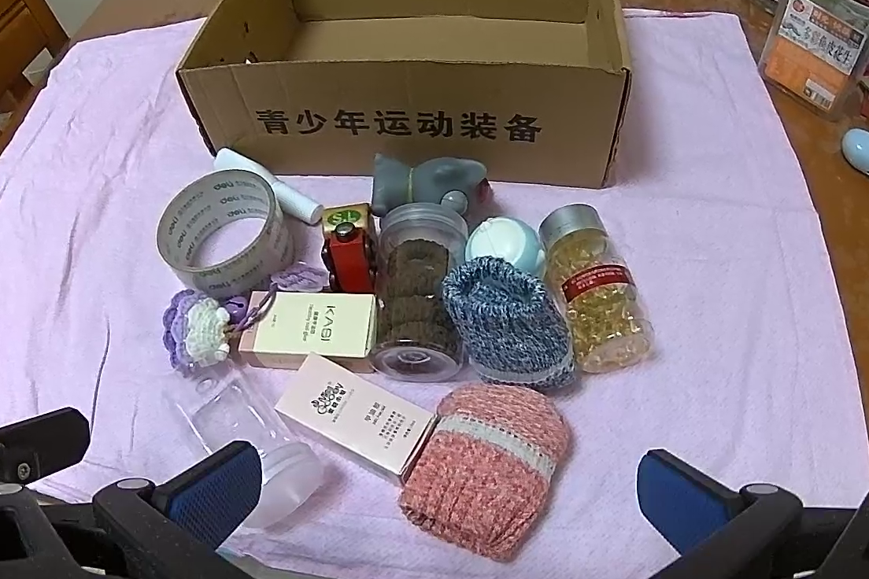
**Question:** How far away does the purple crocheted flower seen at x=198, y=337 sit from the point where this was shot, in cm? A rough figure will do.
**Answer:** 32 centimeters.

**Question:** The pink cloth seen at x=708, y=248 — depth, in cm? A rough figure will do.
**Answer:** 37 centimeters.

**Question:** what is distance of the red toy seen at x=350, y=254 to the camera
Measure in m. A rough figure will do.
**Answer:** 0.33 meters.

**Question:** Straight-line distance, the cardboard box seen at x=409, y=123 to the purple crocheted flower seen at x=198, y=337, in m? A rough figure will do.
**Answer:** 0.19 meters.

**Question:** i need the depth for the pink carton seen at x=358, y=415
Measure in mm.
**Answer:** 300 millimeters.

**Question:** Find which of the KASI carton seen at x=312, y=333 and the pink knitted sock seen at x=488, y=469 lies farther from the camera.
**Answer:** The KASI carton.

